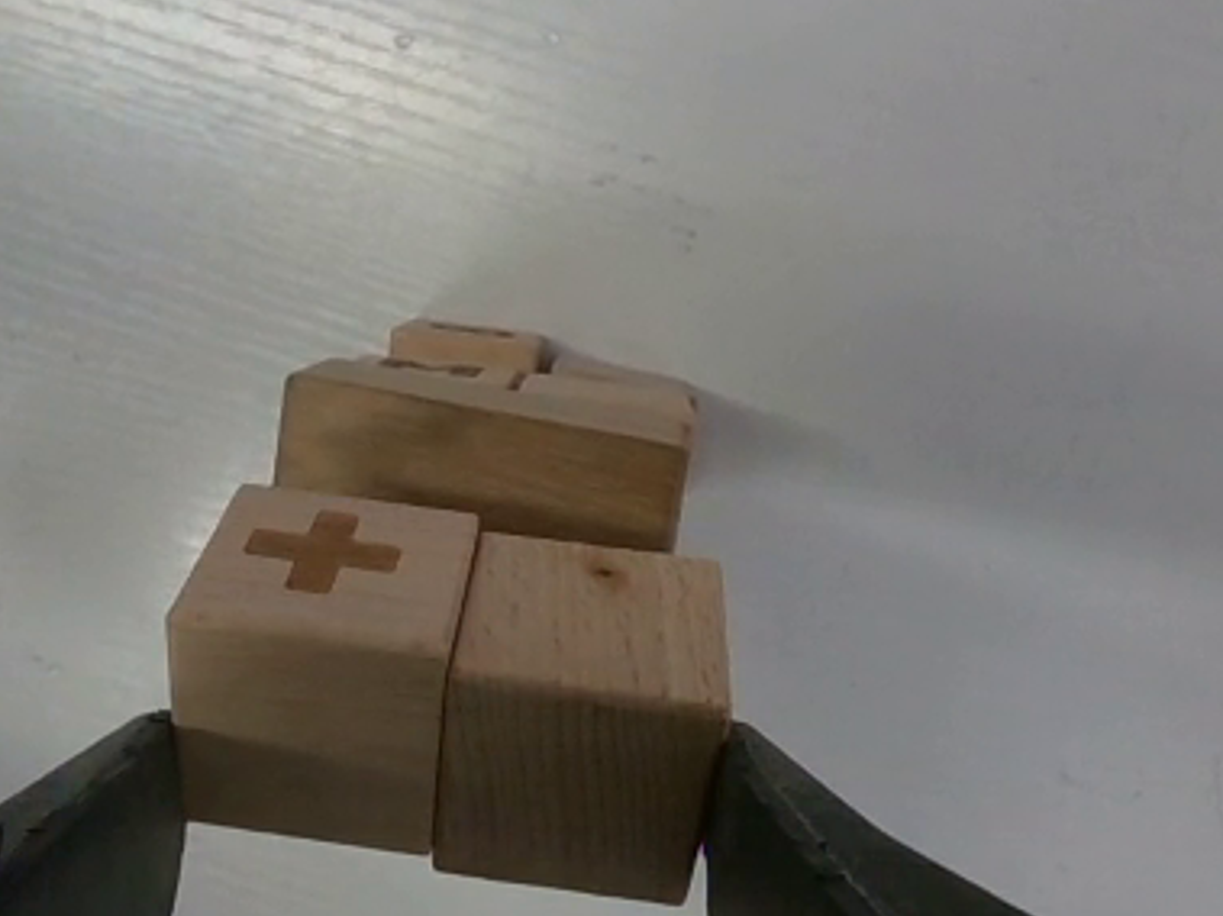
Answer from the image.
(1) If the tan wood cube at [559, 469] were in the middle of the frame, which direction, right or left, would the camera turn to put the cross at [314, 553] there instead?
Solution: left
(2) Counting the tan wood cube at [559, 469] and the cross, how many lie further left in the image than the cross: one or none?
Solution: none
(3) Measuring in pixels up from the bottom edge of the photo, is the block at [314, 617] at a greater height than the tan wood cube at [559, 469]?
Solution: no
